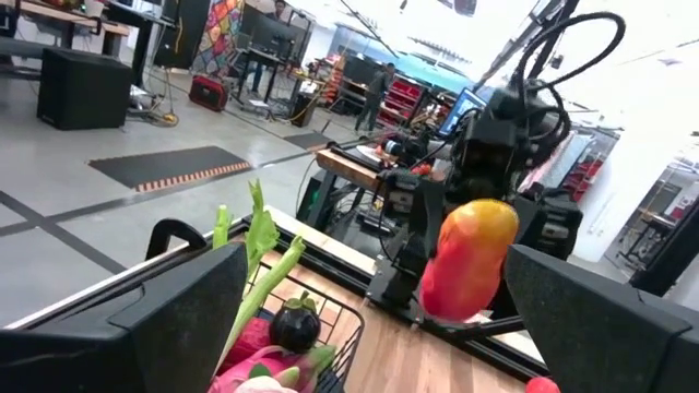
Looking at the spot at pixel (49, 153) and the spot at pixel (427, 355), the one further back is the spot at pixel (49, 153).
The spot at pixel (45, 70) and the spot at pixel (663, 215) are 23.0 feet apart.
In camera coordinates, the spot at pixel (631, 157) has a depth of 15.0 feet.
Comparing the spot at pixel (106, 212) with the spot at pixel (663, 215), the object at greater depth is the spot at pixel (663, 215).
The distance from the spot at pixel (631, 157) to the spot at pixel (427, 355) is 17.5 feet.
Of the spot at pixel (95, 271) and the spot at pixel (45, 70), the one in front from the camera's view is the spot at pixel (95, 271).
